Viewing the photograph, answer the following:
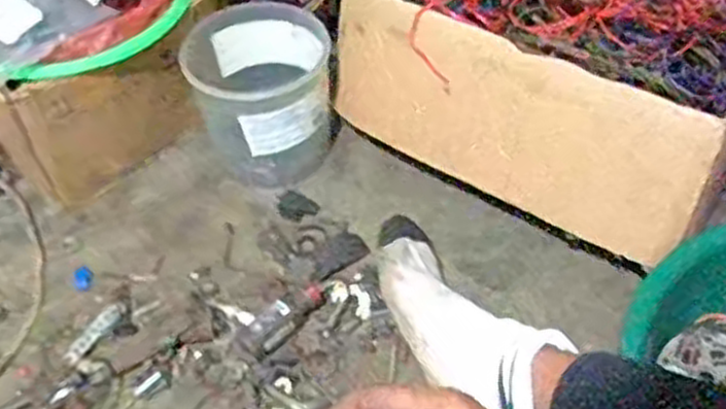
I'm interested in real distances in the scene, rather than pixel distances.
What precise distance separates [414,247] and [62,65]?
1.350 feet

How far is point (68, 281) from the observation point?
3.113 ft

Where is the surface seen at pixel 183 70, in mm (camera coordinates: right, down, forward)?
(-198, -152, 921)

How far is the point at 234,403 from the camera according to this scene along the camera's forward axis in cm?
82.8

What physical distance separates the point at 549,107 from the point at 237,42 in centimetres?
40.2

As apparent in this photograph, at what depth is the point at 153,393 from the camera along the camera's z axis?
0.846 metres

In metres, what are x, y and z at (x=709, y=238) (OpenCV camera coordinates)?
(0.355, 0.036, 0.794)

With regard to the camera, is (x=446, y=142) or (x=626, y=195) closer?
(x=626, y=195)

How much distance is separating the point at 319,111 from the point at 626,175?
1.303 ft

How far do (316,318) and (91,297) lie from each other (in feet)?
0.832

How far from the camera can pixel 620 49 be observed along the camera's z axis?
858 mm

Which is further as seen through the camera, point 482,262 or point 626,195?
point 482,262

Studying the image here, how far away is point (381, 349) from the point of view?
0.856 meters

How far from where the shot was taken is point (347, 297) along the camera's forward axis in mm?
893

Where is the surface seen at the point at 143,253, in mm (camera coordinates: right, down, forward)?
(-251, 55, 978)

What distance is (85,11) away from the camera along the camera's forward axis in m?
0.895

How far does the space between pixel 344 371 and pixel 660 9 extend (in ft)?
1.661

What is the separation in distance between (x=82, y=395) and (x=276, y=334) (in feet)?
0.634

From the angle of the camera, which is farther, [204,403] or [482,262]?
[482,262]

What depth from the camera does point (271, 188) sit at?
1.013 metres

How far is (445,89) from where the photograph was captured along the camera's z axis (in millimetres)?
874
